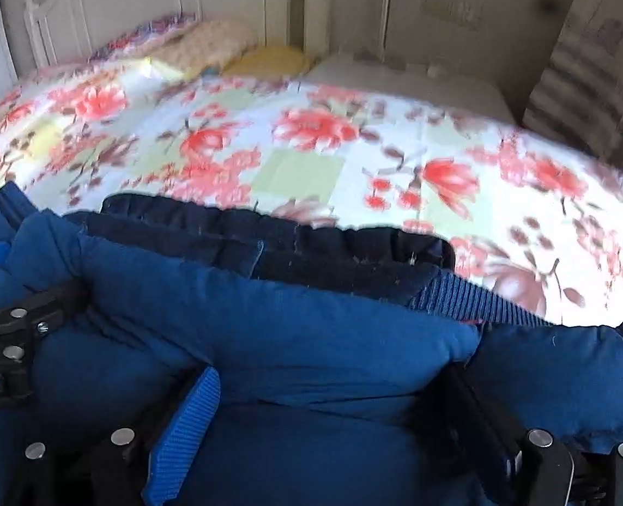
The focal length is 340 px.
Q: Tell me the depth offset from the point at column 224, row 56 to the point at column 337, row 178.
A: Around -558 mm, I think.
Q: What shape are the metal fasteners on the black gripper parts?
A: Round
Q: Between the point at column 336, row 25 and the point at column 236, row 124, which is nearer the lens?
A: The closer one is the point at column 236, row 124.
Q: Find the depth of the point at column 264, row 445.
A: Roughly 93 mm.
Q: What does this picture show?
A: A padded dark blue fabric item with straps lies in front of a bed covered in a floral sheet, with black gripper parts visible along the lower edge.
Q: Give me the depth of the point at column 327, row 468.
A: Estimated at 88 mm.
